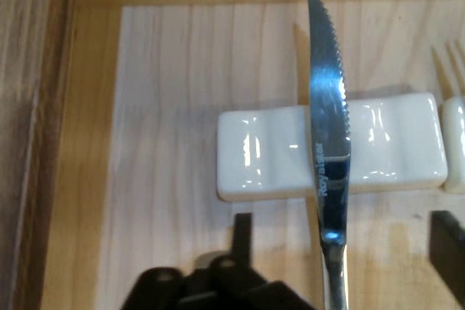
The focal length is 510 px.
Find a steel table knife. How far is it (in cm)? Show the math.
Position in the image: (329, 119)
Opposite edges: (312, 152), (350, 149)
Size in the image = sqrt((350 - 312)^2 + (152 - 149)^2) = 38 px
Real size ≈ 1.7 cm
Distance = focal length * real size / size in the image = 510 * 1.7 / 38 = 22.8 cm
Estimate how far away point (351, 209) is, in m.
0.253
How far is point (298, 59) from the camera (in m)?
0.272
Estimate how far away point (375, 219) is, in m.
0.250
